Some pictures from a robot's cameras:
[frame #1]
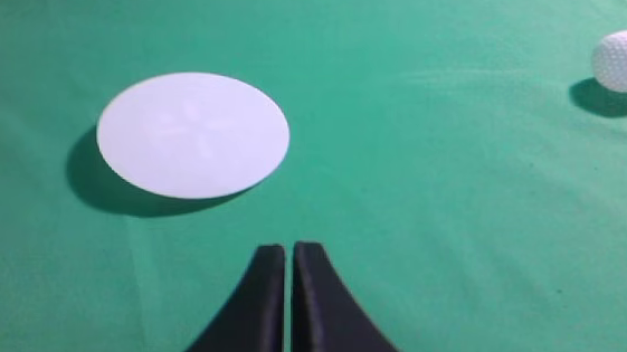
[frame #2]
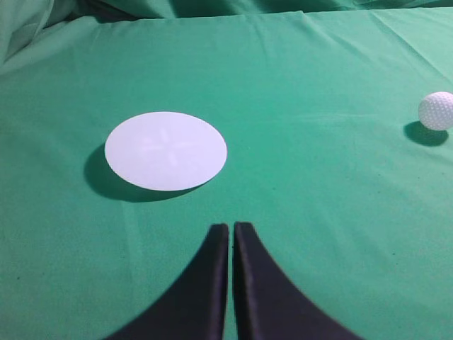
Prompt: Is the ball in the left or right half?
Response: right

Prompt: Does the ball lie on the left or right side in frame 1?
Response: right

